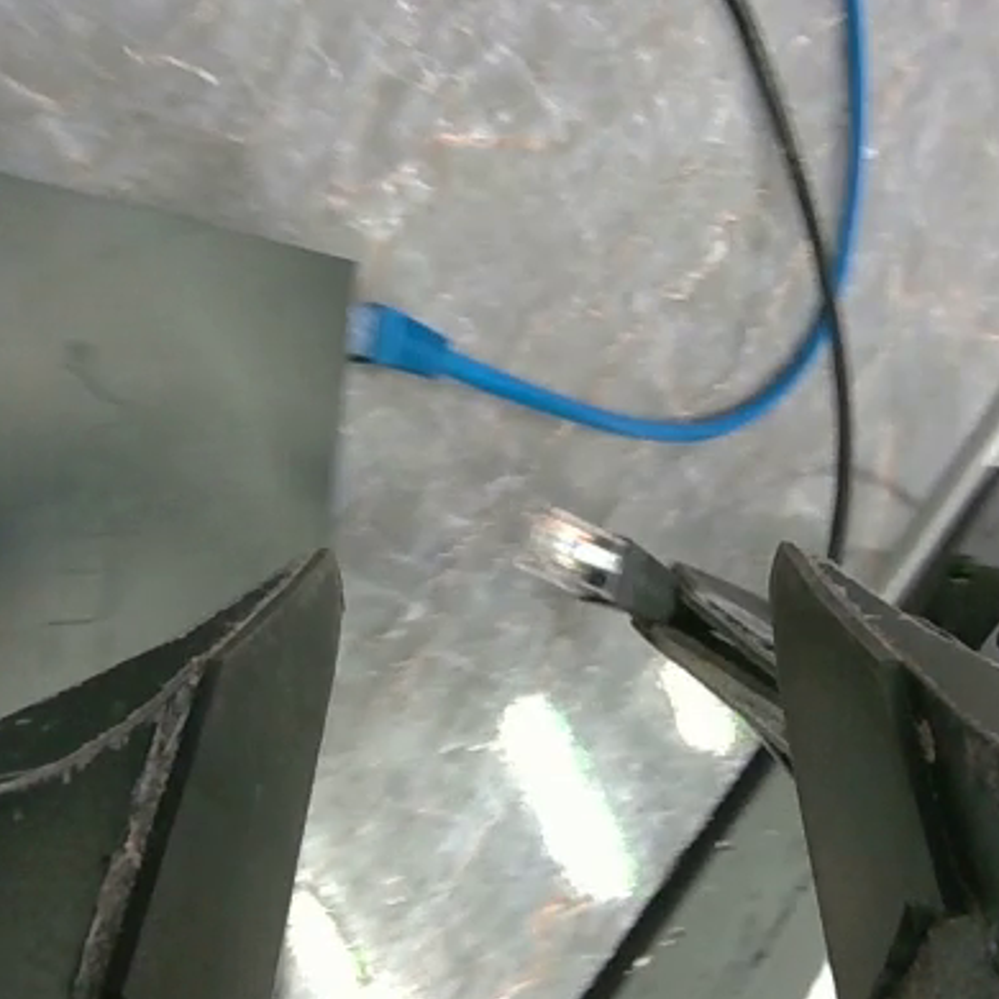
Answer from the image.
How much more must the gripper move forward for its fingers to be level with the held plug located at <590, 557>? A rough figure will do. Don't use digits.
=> Two centimetres.
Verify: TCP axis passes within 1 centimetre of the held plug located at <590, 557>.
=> Nope.
